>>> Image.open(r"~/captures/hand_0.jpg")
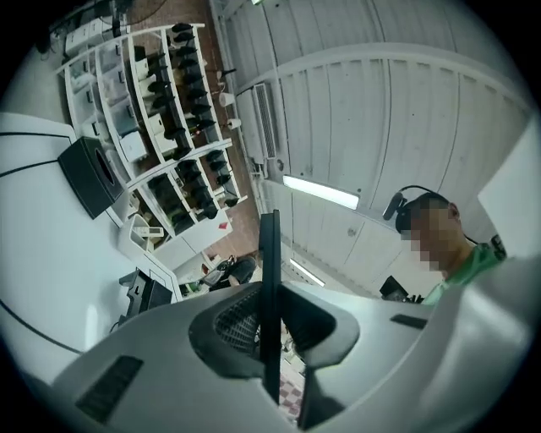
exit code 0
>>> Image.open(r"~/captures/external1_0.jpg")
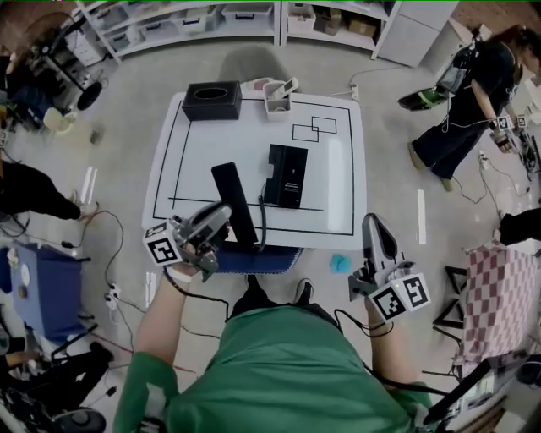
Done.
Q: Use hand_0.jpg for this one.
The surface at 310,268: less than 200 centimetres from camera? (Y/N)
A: N
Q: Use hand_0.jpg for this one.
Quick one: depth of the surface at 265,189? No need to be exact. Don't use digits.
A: Three hundred thirty-seven centimetres
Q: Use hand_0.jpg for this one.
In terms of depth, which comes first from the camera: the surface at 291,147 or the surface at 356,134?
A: The surface at 356,134
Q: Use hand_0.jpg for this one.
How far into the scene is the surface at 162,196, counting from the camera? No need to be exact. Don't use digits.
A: One hundred thirty-nine centimetres
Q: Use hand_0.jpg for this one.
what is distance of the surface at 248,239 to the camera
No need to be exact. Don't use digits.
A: Three hundred seventy-eight centimetres
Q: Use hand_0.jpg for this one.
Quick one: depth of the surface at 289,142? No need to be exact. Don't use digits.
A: Two hundred two centimetres
